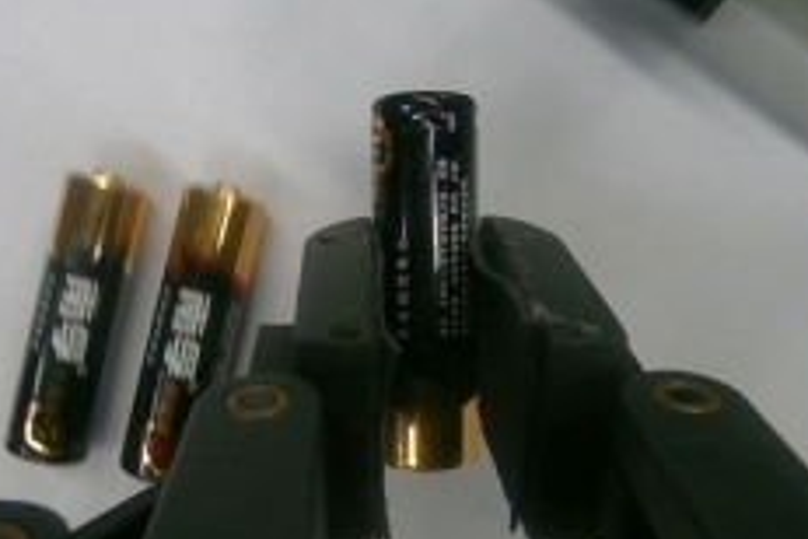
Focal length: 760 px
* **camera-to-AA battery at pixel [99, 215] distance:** 12.7 cm
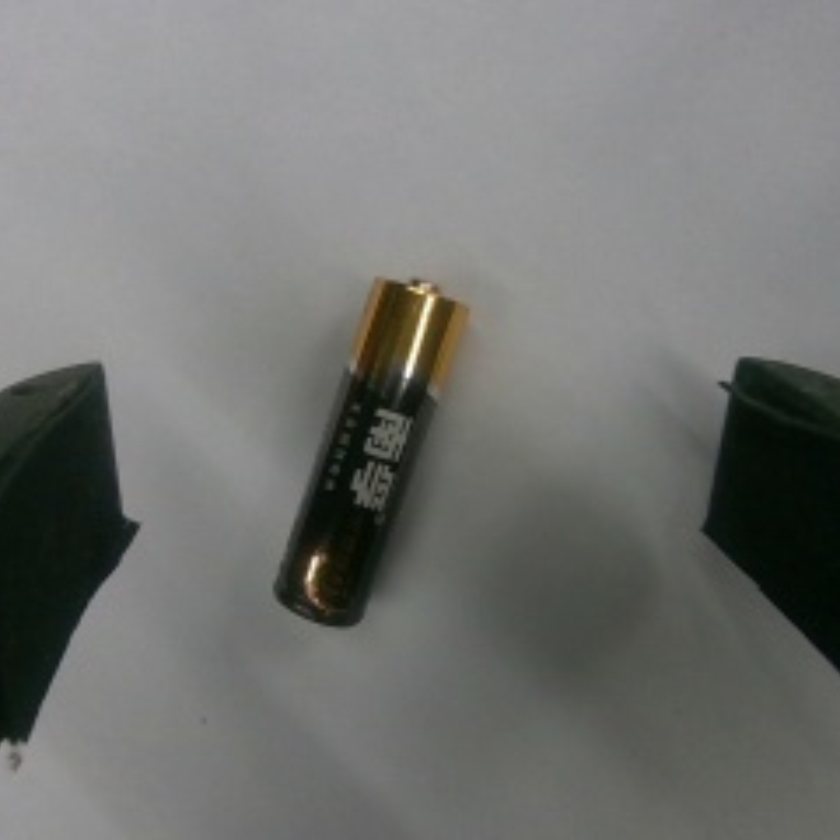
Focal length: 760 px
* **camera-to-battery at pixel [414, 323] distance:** 10.5 cm
